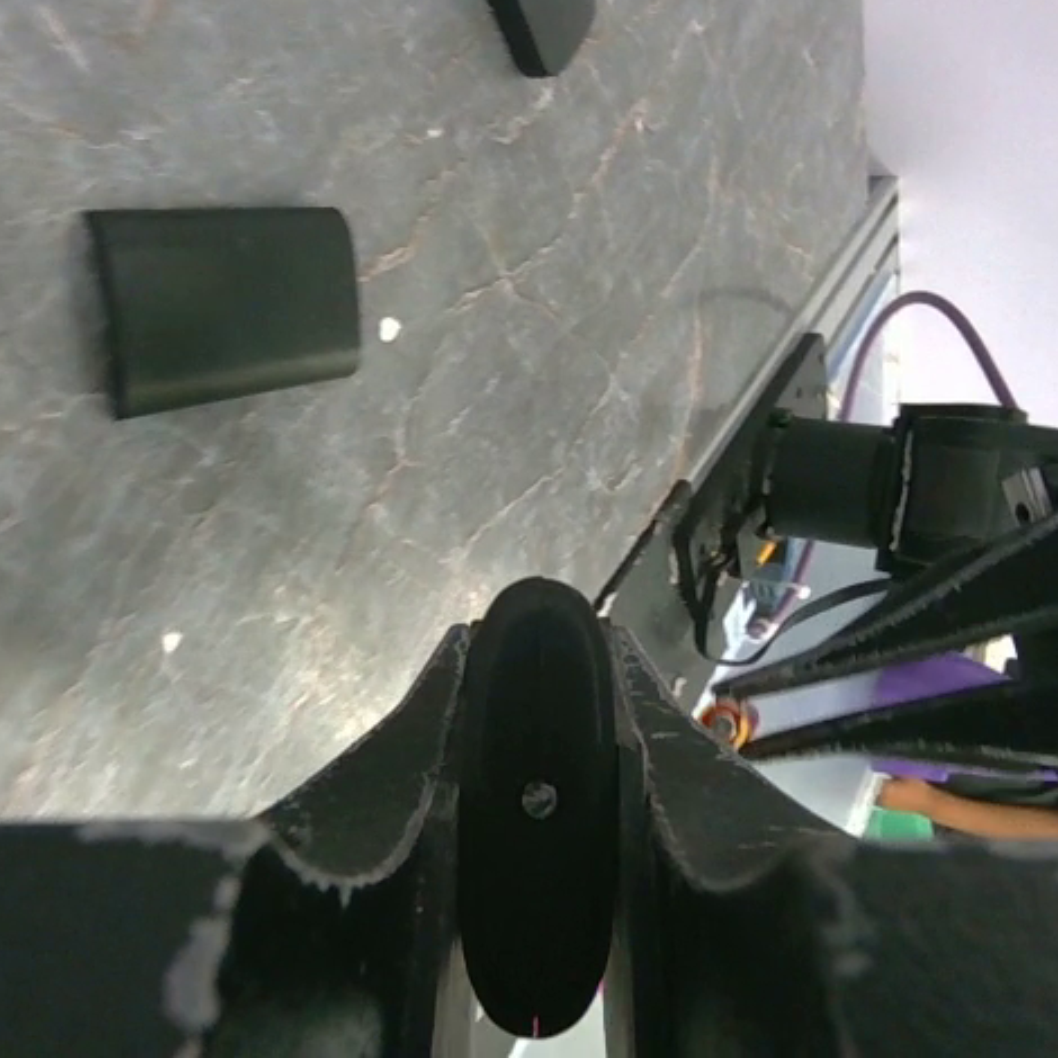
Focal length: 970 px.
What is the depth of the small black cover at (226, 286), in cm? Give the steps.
Actual span ~ 3.8 cm
Opposite edges: (216, 211), (241, 393)
Apparent span = sqrt((241 - 216)**2 + (393 - 211)**2) = 184 px
Depth = focal length * actual span / apparent span = 970 * 3.8 / 184 = 20.0 cm
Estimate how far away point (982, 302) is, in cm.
71.9
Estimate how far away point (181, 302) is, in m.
0.193
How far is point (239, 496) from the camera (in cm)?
22.2
